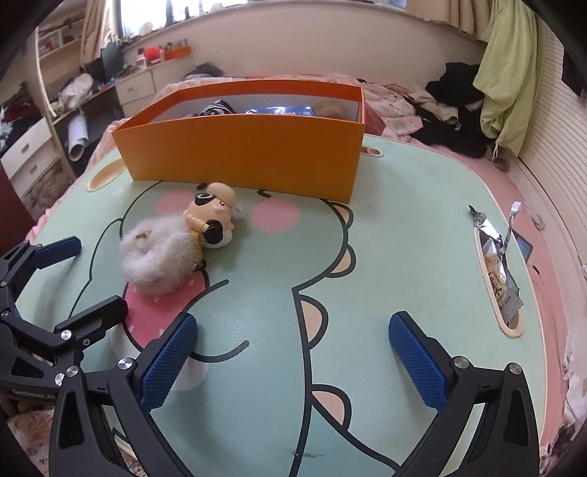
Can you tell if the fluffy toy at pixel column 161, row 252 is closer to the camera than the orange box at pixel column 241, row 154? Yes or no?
yes
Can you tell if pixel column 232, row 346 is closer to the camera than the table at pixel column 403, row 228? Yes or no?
yes
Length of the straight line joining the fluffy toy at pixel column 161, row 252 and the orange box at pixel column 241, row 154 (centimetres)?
9.4 centimetres
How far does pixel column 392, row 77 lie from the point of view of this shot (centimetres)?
92.0 centimetres
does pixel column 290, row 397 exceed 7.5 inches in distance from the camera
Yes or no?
no
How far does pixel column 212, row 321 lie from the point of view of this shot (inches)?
4.5 inches
